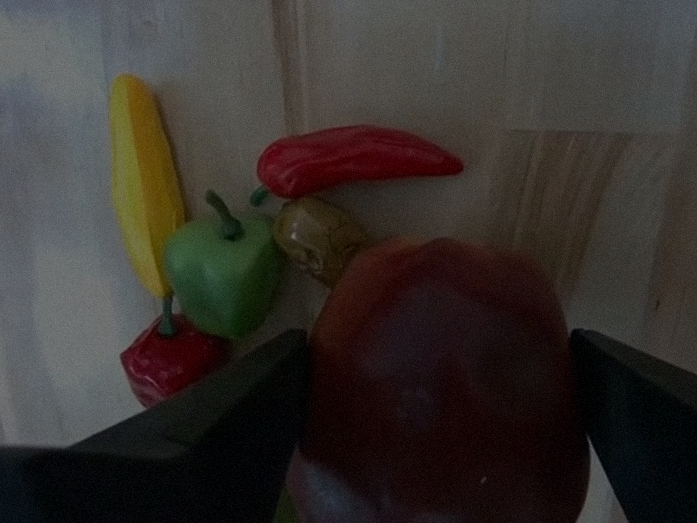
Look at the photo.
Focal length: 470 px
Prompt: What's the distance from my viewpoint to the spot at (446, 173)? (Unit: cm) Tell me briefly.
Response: It's roughly 12.0cm from the lens.

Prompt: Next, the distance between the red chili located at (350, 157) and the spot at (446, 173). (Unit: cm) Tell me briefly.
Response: Estimated: 2.5cm.

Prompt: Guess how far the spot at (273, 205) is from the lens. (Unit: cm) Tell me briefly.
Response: About 14.1cm.

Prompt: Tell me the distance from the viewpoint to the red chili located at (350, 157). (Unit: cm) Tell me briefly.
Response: About 12.0cm from the camera.

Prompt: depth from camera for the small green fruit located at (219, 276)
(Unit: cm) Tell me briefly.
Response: Close to 12.5cm.

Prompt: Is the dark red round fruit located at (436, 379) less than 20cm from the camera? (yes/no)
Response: Yes.

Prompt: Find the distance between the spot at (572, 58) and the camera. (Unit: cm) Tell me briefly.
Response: I'd estimate 10.7cm.

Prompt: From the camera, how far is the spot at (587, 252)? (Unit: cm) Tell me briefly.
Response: Looks like 12.0cm.

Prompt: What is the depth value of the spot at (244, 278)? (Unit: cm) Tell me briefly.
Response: 12.5cm from the camera.

